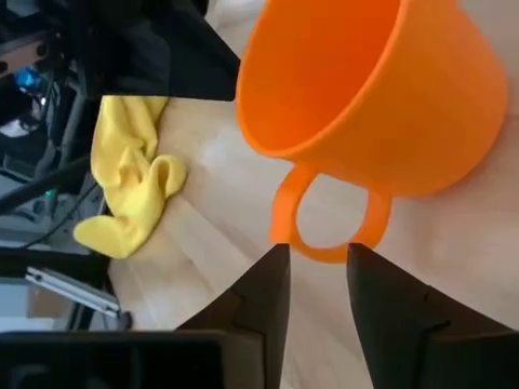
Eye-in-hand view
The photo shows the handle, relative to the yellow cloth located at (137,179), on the right.
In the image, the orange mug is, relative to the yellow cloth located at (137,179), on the right.
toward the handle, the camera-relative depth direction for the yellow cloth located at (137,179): closer
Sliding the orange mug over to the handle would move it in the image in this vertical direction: down.
